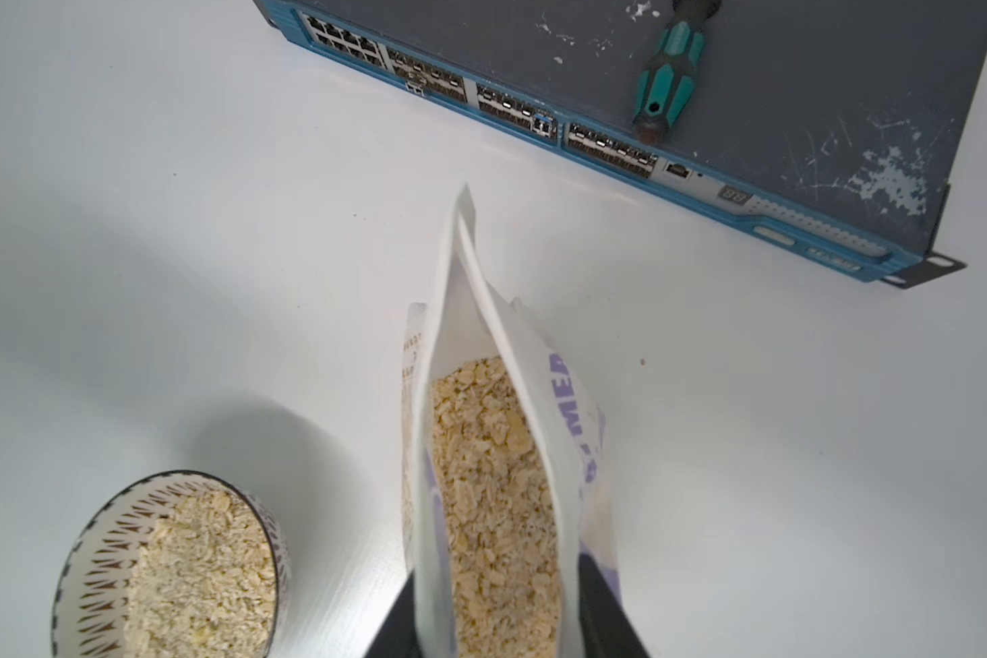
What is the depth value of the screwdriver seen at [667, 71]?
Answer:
The distance between the lens and the screwdriver seen at [667, 71] is 24.2 cm.
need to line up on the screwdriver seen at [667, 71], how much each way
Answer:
Aiming the tool tip at the screwdriver seen at [667, 71] without moving forward requires 8.6 cm to the right and 9.0 cm up.
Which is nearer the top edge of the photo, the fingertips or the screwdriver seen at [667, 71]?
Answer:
The screwdriver seen at [667, 71] is closer to the top edge than the fingertips.
